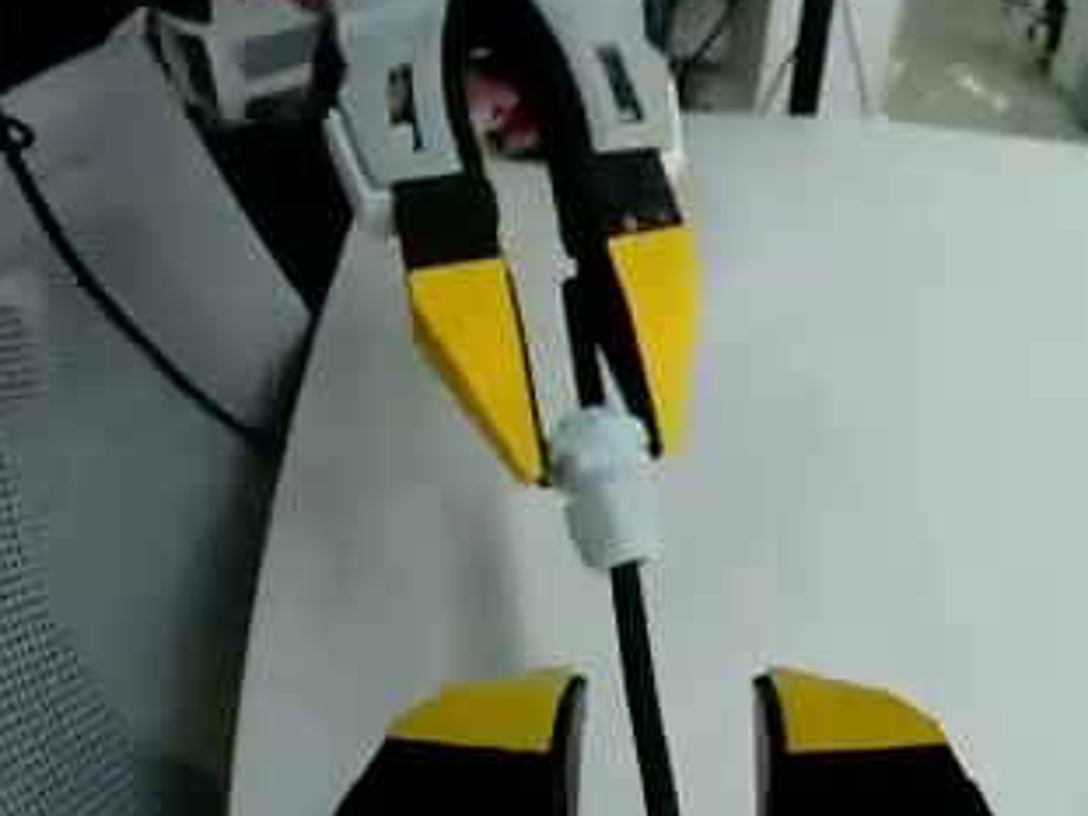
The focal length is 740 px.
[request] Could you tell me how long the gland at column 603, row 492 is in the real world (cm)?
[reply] 3.2 cm
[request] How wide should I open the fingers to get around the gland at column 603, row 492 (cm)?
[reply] 2.0 cm
